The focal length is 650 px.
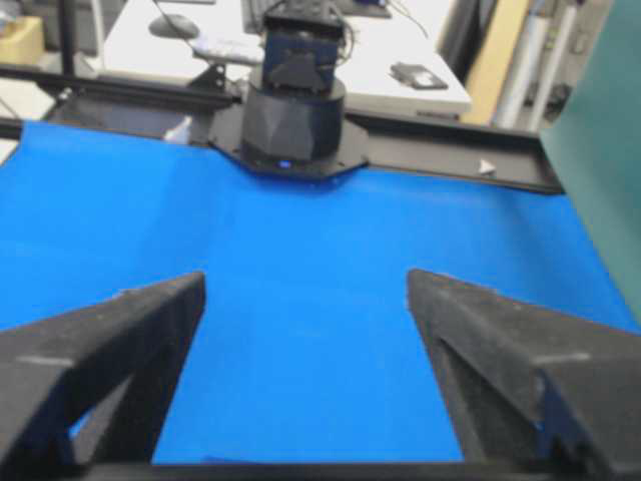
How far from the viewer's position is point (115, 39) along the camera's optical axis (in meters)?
1.152

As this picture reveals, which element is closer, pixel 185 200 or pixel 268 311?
pixel 268 311

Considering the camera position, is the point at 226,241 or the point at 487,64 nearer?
the point at 226,241

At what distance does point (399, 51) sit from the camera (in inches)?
53.87

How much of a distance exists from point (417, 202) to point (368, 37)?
76.9 cm

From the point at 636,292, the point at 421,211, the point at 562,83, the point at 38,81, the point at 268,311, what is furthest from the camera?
the point at 562,83

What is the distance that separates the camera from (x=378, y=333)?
1.880 ft

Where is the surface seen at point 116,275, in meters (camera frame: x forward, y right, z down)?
(0.580, -0.177, 0.022)

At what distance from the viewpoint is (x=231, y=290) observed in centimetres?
59.0

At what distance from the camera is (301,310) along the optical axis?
22.95 inches

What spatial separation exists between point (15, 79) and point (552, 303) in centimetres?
76.2

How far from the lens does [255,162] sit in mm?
762

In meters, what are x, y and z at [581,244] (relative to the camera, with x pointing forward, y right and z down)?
(0.741, 0.302, -0.007)

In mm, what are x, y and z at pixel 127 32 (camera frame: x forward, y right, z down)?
(1185, -343, -396)

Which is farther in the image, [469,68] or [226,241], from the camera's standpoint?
[469,68]

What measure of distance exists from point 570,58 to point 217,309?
2.934 m

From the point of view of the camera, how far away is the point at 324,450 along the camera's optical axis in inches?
18.33

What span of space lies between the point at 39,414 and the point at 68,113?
2.729ft

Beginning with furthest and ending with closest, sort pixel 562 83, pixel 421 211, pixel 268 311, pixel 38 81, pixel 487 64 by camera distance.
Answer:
pixel 562 83 → pixel 487 64 → pixel 38 81 → pixel 421 211 → pixel 268 311

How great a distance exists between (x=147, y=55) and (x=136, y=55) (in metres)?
0.019

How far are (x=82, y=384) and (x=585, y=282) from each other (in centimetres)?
66.8

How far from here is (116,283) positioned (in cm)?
57.1

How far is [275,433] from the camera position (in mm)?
470
